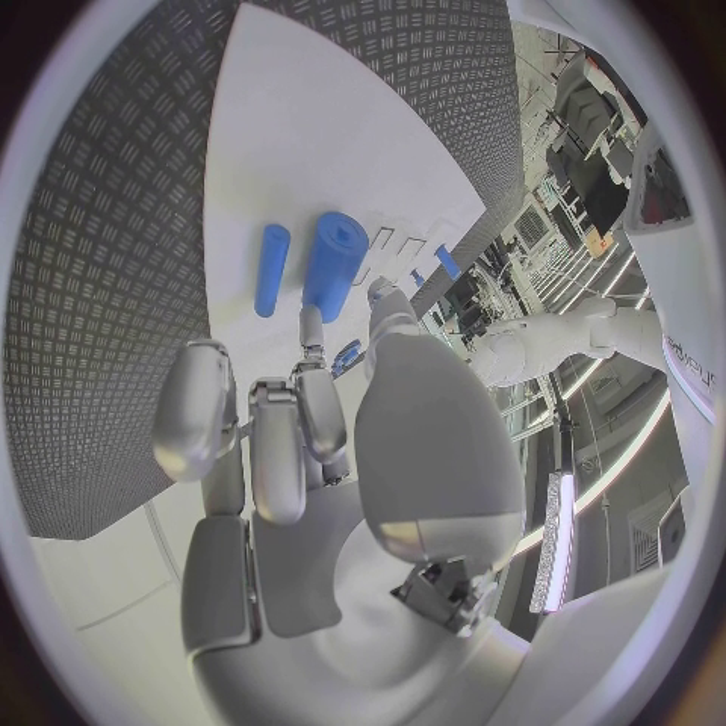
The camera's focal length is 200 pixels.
How far back from the lens is point (x=247, y=348) (metres)? Digits only.

0.165

What's the distance between point (x=306, y=167) and point (x=539, y=344) (metres)? Digits only.

0.457

Depth check: which is nearer the camera, point (x=465, y=155) or point (x=539, y=344)?

point (x=465, y=155)

Which object lies further away from the lens, point (x=257, y=170) or point (x=288, y=318)?

point (x=288, y=318)

For this image, determine the depth of point (x=232, y=341). Give it in metres. Digits only.

0.142

Checking: how far is point (x=257, y=170) from point (x=288, y=318) (metres)? Digits only.

0.116

How far is point (x=306, y=167) from where the picture was taken (metres)? Digits only.

0.079

